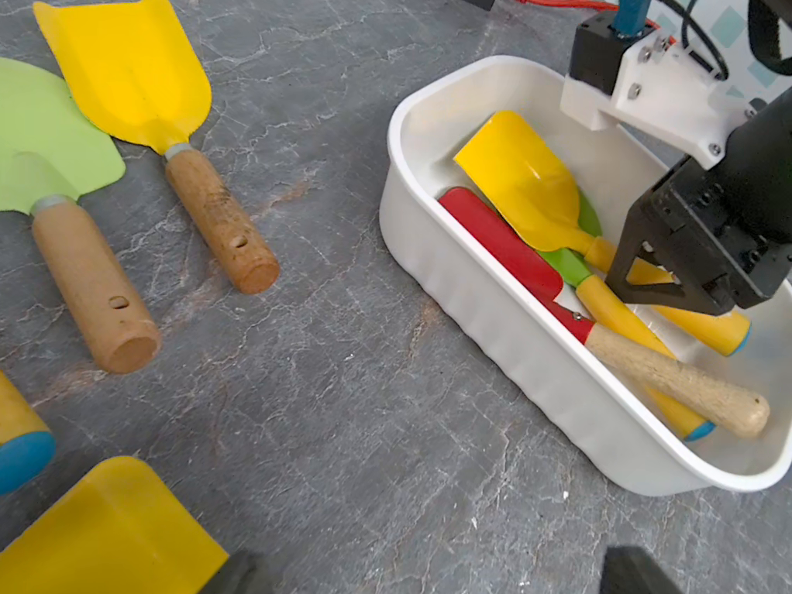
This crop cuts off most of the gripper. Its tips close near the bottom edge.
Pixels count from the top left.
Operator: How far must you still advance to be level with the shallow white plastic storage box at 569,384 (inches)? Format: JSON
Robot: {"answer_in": 5.4}
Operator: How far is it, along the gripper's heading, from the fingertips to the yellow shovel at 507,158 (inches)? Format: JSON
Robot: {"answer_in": 10.8}
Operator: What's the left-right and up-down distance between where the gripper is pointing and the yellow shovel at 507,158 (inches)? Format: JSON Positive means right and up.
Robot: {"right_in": 2.0, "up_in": 0.2}
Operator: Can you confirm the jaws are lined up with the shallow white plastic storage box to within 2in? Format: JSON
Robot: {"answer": false}
